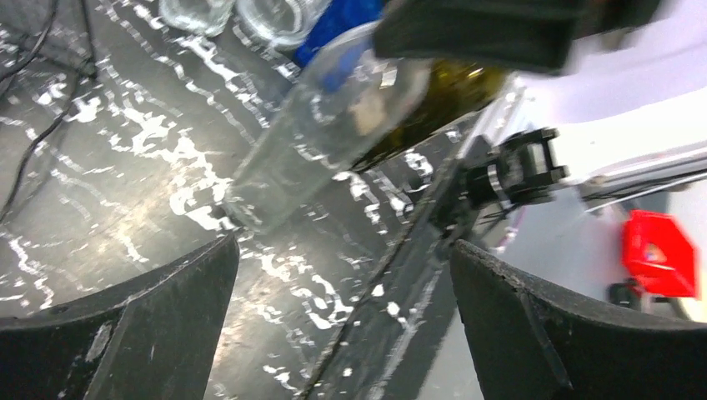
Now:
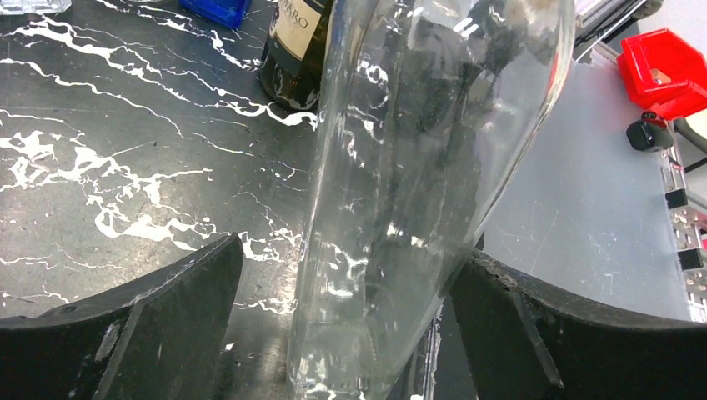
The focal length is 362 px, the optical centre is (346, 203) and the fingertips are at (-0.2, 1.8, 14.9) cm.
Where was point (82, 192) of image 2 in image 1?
[171, 173]
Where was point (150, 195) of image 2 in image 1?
[215, 193]
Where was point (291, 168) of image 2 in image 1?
[325, 212]
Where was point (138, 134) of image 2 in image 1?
[226, 144]
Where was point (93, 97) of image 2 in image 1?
[206, 106]
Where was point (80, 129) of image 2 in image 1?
[189, 125]
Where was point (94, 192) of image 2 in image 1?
[180, 175]
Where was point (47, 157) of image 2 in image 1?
[159, 138]
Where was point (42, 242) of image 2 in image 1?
[133, 198]
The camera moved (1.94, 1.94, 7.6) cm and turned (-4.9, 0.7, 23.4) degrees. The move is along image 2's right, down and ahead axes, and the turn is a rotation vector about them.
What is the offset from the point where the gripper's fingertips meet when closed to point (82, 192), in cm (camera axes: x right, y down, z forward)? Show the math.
Same point in image 1: (171, 173)
Lens distortion: small
With the camera's turn undone = (171, 173) rotated by (4.9, -0.7, -23.4) degrees = (161, 216)
Shift in x = 161 − 82 = 79 px
Pixels from centre = 161 − 346 = -185 px
Depth = (focal length × move right − pixels from centre × move ahead) ÷ shift = (362 × 1.94 − (-185) × 7.6) ÷ 79 = (702.28 − (-1406)) ÷ 79 = 2108.28 ÷ 79 = 26.7 cm
Right of the camera ≈ -19.8 cm
Down from the camera ≈ -0.8 cm
Offset = (right, down, depth) − fingertips = (-19.8, -0.8, 26.7) − (-0.2, 1.8, 14.9) = (-19.6, -2.6, 11.8) cm
Would closing now pinch that exact spot? no
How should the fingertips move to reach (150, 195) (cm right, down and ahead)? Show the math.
Same point in image 1: (215, 193)
Lens distortion: small
With the camera's turn undone = (215, 193) rotated by (4.9, -0.7, -23.4) degrees = (211, 217)
Shift in x = 211 − 150 = 61 px
Pixels from centre = 211 − 346 = -135 px
Depth = (focal length × move right − pixels from centre × move ahead) ÷ shift = (362 × 1.94 − (-135) × 7.6) ÷ 61 = (702.28 − (-1026)) ÷ 61 = 1728.28 ÷ 61 = 28.3 cm
Right of the camera ≈ -15.5 cm
Down from the camera ≈ -0.6 cm
Offset = (right, down, depth) − fingertips = (-15.5, -0.6, 28.3) − (-0.2, 1.8, 14.9) = (-15.3, -2.4, 13.4) cm
Would closing now pinch that exact spot? no
